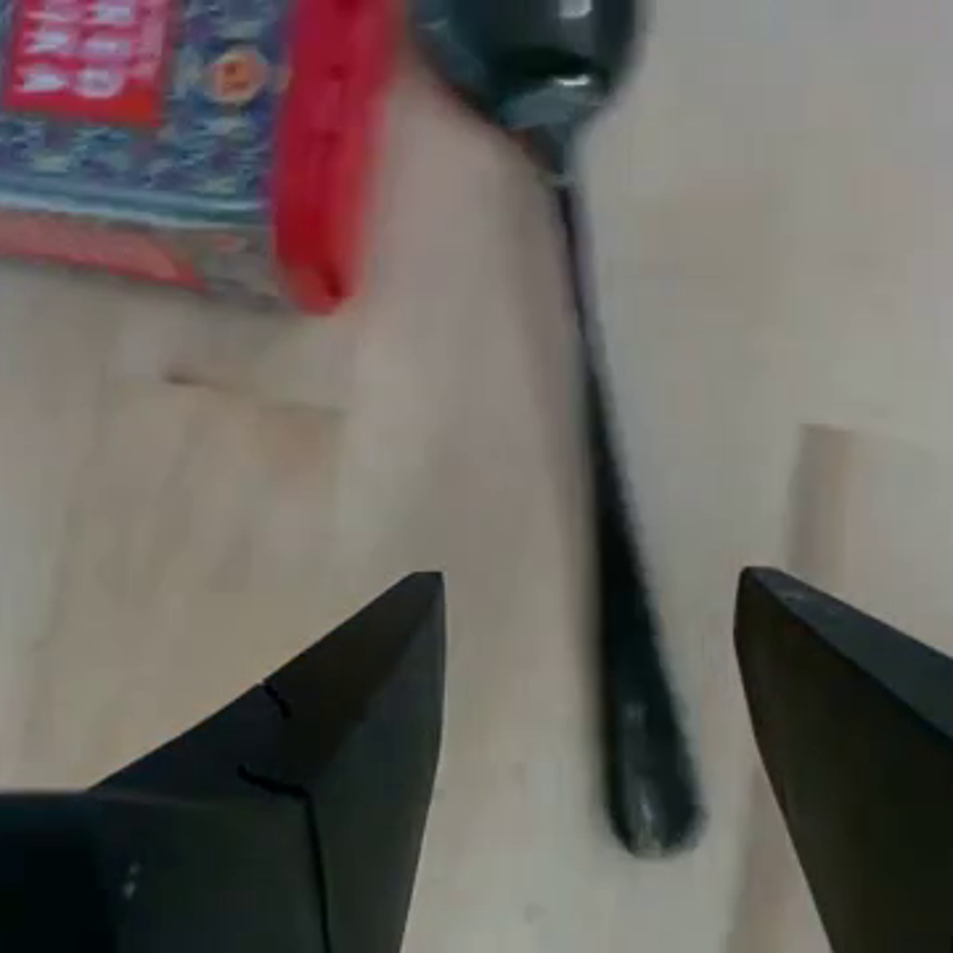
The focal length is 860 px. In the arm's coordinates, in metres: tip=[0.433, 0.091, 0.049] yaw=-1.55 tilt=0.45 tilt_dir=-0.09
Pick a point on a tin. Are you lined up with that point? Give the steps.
Tin: pixel (30, 120)
Where the gripper would land: (565, 594)
Error right in the image ~ -0.079 m
Error up in the image ~ 0.066 m
Image right, in the arm's axes = (cos(yaw), sin(yaw)) = (cos(-1.55), sin(-1.55)) = (0.021, -1.000)
Image up, in the arm's axes = (-sin(yaw), cos(yaw)) = (1.000, 0.021)
Move = error right * image right + error up * image up = -0.079 * (0.021, -1.000) + 0.066 * (1.000, 0.021) = (0.064, 0.080) m
Target = tip + move = (0.433, 0.091) + (0.064, 0.080) = (0.497, 0.171) m
Length of the move = sqrt(0.064**2 + 0.080**2) = 0.102 m
Lined up (within 0.02 m)? 0.102 >= 0.02, so no
